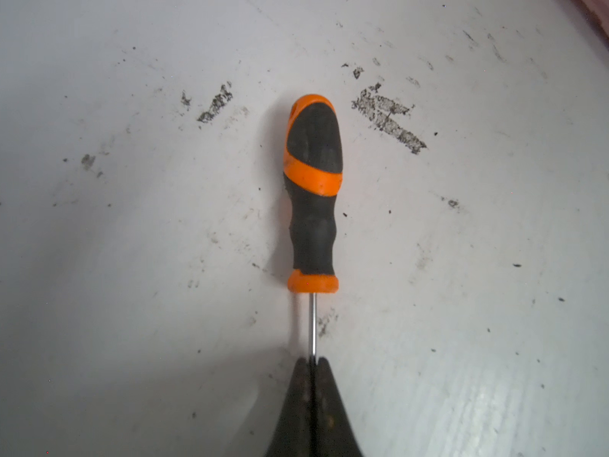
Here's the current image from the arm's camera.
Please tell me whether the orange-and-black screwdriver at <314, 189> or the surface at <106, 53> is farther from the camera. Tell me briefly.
The surface at <106, 53> is deeper.

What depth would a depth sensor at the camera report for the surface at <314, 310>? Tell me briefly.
About 102 mm.

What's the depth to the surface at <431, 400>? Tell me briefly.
Estimated at 101 mm.

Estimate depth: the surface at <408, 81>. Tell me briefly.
Depth: 149 mm.

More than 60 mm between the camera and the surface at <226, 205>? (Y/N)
Y

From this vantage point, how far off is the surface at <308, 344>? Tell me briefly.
I'd estimate 103 mm.

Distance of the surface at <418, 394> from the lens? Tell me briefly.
It's about 101 mm away.

